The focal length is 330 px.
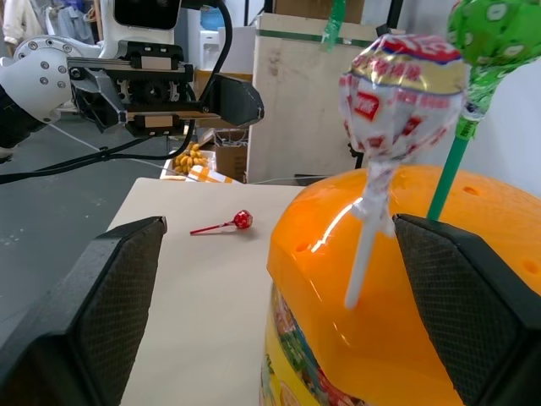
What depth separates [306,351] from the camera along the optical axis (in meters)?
0.126

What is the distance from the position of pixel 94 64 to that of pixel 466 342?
0.235 metres

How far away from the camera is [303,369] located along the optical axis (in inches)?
5.28

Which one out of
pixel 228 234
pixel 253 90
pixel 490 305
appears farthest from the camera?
pixel 228 234

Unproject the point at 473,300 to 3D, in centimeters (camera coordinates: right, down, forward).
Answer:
(4.2, 2.0, 6.6)

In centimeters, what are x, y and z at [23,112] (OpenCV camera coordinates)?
(-19.3, -7.1, 26.3)

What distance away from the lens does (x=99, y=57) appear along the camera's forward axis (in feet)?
0.715

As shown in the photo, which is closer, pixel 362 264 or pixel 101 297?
pixel 101 297

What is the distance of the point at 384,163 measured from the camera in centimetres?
8.7

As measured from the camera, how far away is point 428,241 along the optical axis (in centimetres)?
8.4

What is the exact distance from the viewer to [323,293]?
108 mm

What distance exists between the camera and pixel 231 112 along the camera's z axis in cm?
23.6

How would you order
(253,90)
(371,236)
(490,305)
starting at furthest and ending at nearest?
(253,90), (371,236), (490,305)

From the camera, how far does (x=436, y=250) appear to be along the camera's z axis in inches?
3.12

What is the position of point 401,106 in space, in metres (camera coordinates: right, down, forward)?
(0.033, -0.023, 0.080)

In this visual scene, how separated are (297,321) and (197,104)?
0.179 meters

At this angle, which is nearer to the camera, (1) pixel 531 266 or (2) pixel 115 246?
(2) pixel 115 246

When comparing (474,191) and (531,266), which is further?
(474,191)

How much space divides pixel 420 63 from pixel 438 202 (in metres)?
0.056

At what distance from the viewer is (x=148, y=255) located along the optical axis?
8.9 cm

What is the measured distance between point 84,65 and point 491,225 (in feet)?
0.768

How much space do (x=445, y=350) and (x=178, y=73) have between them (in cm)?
22.2

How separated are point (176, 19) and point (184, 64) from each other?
0.094 feet
